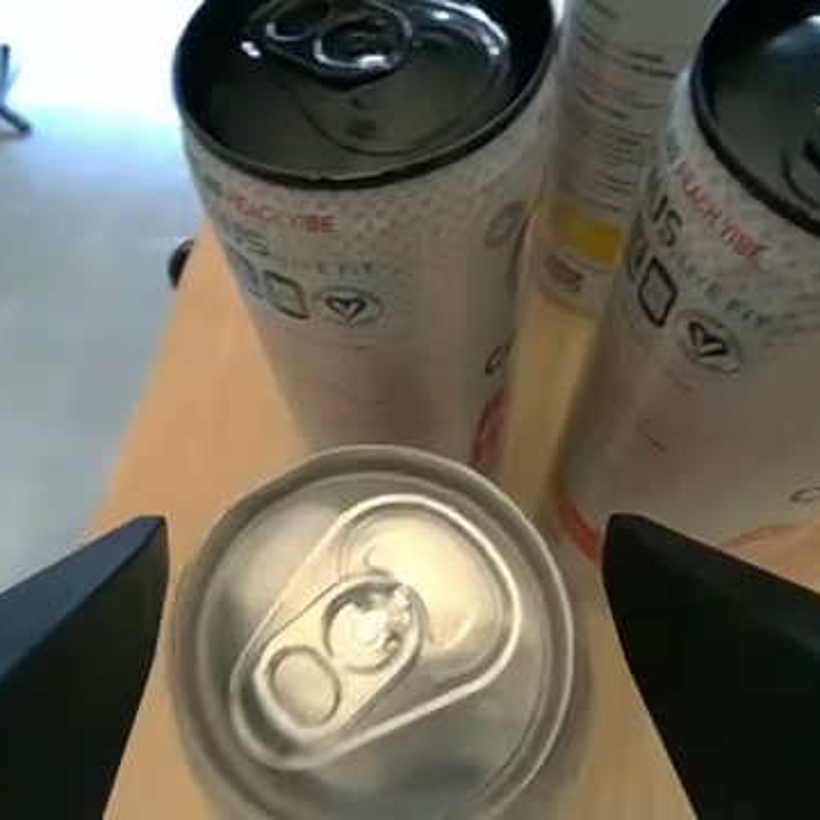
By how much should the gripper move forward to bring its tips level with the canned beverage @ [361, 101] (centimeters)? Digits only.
1.2

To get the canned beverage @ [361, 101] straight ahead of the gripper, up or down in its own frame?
up

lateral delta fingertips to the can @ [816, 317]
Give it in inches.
2.0 right

